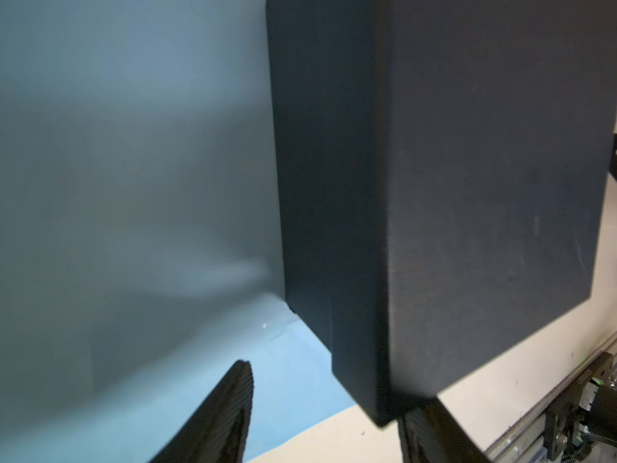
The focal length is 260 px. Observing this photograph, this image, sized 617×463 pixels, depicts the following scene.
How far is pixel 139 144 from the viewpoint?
0.322ft

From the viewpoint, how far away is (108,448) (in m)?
0.110

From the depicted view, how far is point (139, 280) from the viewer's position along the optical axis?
0.346 ft

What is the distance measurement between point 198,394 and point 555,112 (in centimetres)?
17.6

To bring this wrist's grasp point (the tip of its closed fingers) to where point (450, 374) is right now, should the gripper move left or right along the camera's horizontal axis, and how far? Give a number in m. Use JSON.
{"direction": "right", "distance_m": 0.034}

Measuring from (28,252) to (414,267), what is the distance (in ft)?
0.399

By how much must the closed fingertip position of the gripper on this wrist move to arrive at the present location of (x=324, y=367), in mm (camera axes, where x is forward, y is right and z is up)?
(55, 4, -23)

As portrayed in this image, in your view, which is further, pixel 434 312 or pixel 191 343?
pixel 191 343

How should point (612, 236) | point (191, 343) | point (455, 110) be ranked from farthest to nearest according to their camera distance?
point (612, 236) → point (191, 343) → point (455, 110)

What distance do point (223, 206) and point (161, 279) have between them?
1.44 inches

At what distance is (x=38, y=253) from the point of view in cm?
9.2

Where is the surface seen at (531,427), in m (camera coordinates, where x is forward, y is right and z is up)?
(0.283, 0.261, -0.214)

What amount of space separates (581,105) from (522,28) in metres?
0.044

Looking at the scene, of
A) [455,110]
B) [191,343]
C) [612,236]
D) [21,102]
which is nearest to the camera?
[455,110]

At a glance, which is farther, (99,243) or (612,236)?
(612,236)

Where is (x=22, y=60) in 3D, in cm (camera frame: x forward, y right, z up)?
(8.4, -8.7, 4.9)

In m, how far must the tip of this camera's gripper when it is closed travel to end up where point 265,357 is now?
0.048

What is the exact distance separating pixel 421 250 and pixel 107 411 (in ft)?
0.436

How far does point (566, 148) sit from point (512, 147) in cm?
3.5

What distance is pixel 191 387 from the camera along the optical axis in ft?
0.394

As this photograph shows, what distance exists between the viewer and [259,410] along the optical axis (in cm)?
13.6

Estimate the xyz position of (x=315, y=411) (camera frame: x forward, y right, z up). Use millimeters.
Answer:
(152, 5, -99)

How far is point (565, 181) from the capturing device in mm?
87

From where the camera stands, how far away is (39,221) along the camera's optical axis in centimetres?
9.1

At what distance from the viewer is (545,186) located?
0.081m

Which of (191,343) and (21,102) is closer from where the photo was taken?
(21,102)

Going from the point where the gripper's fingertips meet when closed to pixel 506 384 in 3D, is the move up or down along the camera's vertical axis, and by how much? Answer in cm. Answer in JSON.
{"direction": "down", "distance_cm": 9.4}
